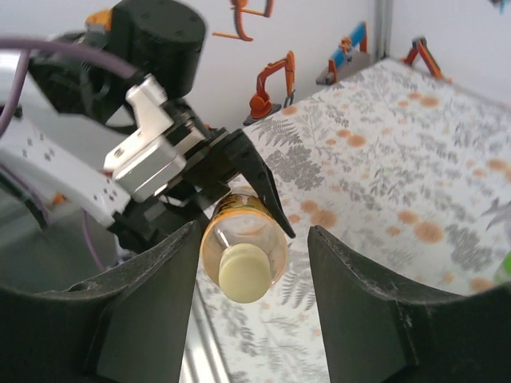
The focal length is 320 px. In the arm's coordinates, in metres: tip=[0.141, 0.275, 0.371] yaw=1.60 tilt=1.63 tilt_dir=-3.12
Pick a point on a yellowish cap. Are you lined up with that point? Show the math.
Yellowish cap: pixel (243, 273)
Spot straight below the gripper: (269, 268)
Gap right in the image ≈ -0.014 m
Gap up in the image ≈ -0.002 m
Image right, in the arm's axes = (cos(yaw), sin(yaw)) = (cos(1.60), sin(1.60)) = (-0.029, 1.000)
Image up, in the arm's axes = (-sin(yaw), cos(yaw)) = (-1.000, -0.029)
Move = gap right × image right + gap up × image up = -0.014 × (-0.029, 1.000) + (-0.002) × (-1.000, -0.029) = (0.002, -0.014) m
Target = tip + move = (0.141, 0.275) + (0.002, -0.014) = (0.143, 0.261) m
Length of the move = √(0.002² + (-0.014)²) = 0.014 m
Lined up (within 0.02 m)? 0.014 < 0.02, so yes
